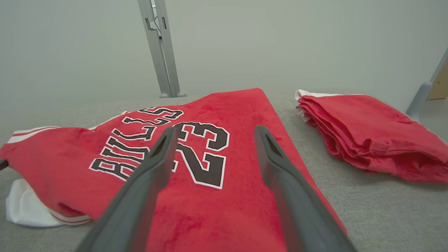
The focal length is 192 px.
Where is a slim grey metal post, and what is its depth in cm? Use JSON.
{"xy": [158, 43], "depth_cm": 63.6}
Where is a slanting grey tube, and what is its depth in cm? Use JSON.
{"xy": [418, 99], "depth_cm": 69.8}
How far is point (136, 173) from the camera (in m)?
0.075
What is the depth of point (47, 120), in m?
0.381
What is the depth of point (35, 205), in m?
0.202
